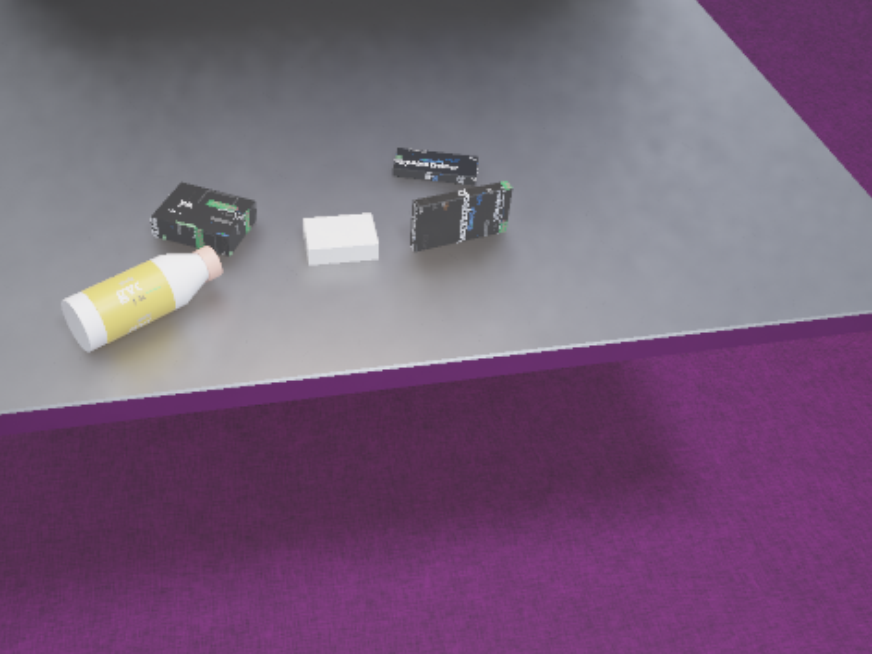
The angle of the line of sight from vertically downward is 44°.
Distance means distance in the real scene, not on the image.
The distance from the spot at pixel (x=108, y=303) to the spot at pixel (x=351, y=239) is 9.1 in.
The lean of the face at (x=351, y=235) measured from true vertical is 89°.
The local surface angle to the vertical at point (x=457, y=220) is 0°.
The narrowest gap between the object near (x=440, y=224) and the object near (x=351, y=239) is 1.3 in.
